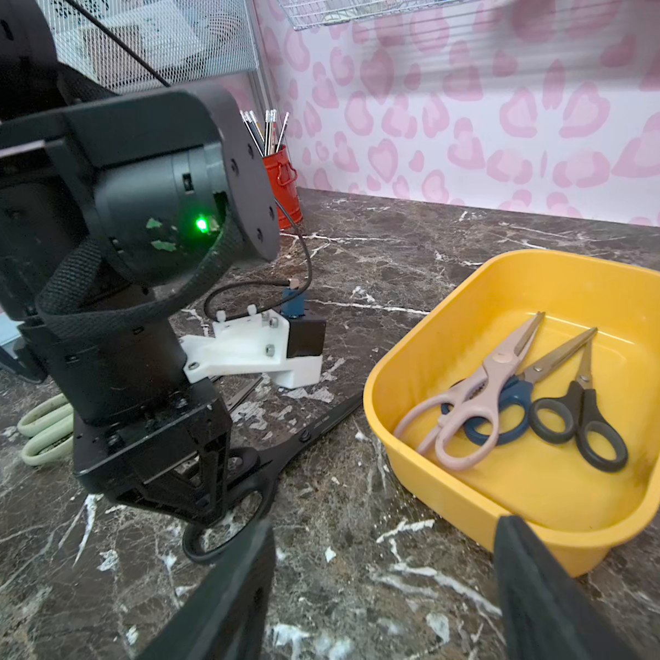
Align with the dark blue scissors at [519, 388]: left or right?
right

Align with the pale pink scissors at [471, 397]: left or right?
right

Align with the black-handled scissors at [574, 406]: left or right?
right

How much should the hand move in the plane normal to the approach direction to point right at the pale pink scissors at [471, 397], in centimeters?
right by 7.1 and down by 8.3

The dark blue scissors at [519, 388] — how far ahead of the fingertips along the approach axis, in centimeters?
18.0

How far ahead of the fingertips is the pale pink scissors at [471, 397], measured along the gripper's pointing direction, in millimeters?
172

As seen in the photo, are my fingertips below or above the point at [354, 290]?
below

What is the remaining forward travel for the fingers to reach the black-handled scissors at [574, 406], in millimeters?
158

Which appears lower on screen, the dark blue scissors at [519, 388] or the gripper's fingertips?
the gripper's fingertips

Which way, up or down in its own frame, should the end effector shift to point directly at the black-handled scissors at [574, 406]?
down

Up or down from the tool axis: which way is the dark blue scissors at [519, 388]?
down

